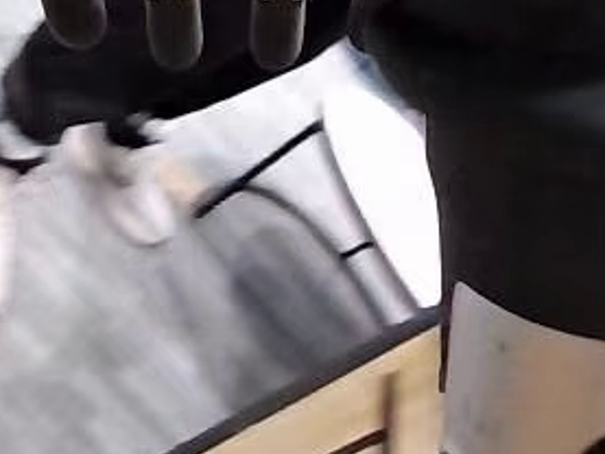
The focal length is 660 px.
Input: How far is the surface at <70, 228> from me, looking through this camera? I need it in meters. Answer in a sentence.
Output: From where the picture was taken, the surface at <70, 228> is about 1.051 meters away.
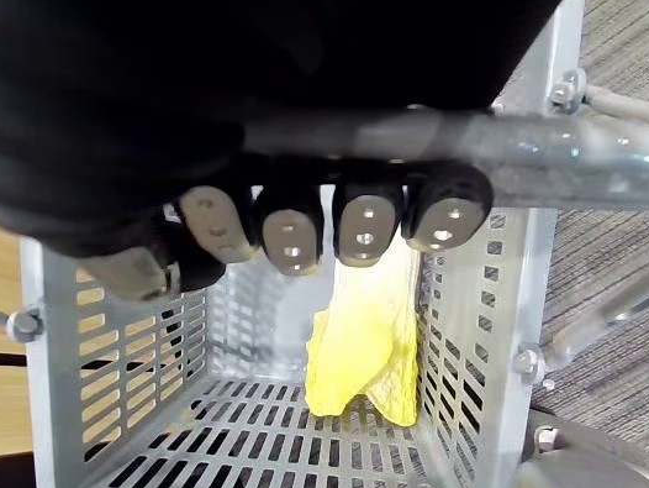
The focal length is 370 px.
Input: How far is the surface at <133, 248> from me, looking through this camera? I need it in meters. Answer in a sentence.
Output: From where the picture was taken, the surface at <133, 248> is about 0.077 meters away.
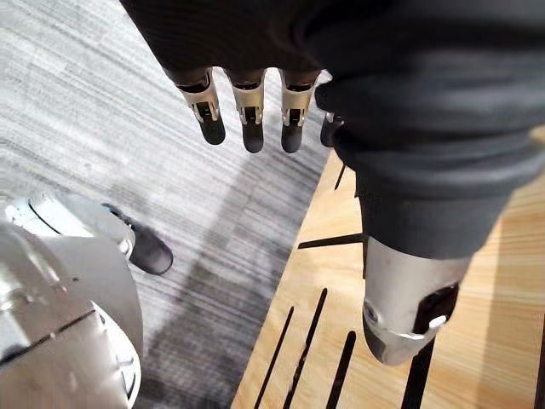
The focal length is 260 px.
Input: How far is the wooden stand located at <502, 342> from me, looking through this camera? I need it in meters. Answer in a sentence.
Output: From where the picture was taken, the wooden stand located at <502, 342> is about 0.170 meters away.
